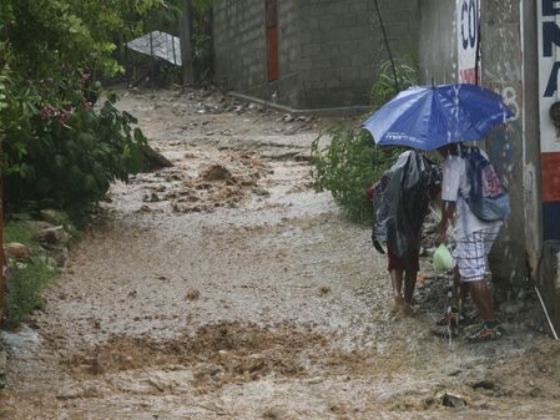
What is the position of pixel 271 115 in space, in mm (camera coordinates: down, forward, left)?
(-1764, 41407, 162)

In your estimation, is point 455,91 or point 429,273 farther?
point 429,273

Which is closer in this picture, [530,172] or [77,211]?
[530,172]

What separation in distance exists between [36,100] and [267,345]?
2.35 meters

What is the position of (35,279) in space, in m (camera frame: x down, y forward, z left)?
(0.54, 17.15, 1.88)

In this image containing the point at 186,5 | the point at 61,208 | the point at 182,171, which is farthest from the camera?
the point at 186,5

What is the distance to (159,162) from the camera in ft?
98.0

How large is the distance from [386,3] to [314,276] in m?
18.5

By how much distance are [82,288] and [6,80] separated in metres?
4.64

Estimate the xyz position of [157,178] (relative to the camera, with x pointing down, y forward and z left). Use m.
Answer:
(-0.40, 28.29, 1.55)

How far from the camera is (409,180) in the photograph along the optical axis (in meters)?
15.8

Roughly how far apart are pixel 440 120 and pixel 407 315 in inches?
75.7

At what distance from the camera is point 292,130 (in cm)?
3744

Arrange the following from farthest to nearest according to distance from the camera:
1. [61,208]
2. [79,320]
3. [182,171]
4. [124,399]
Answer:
[182,171], [61,208], [79,320], [124,399]

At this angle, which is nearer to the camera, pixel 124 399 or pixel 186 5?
pixel 124 399

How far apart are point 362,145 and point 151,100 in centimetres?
2807

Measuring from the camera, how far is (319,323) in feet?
53.3

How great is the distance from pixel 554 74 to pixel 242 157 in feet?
58.6

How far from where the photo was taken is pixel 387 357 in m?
14.8

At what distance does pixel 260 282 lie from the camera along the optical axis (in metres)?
18.5

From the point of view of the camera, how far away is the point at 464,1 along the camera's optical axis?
17.2 m

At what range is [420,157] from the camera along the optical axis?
52.6 ft

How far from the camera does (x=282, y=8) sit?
1590 inches
